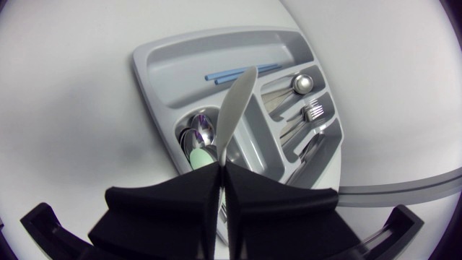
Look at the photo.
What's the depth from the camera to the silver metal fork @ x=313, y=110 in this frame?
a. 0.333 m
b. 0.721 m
a
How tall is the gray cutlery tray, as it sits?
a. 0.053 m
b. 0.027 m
a
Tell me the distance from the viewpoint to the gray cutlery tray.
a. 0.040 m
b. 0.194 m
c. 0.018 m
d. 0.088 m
b
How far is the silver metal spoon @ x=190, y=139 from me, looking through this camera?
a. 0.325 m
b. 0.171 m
b
